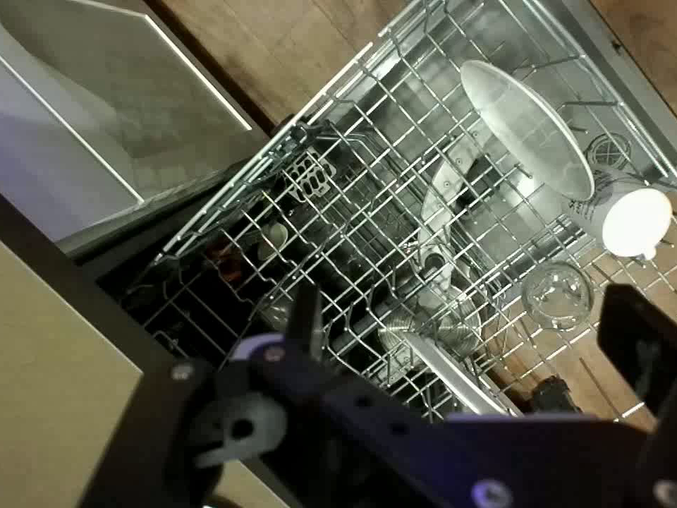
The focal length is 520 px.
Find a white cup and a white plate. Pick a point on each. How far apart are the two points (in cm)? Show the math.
White cup: pixel (623, 216), depth ≈ 55.7 cm
White plate: pixel (522, 121), depth ≈ 56.5 cm
Difference across the image ≈ 14.9 cm
Depth difference = 56.5 − 55.7 = 0.8 cm
Straight-line distance = √(difference across the image² + depth difference²) = √(14.9² + 0.8²) = 14.9 cm
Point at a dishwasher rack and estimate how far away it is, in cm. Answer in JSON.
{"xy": [338, 184], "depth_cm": 72.4}
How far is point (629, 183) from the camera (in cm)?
56.3
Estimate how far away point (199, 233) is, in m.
0.583
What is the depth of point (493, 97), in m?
0.574
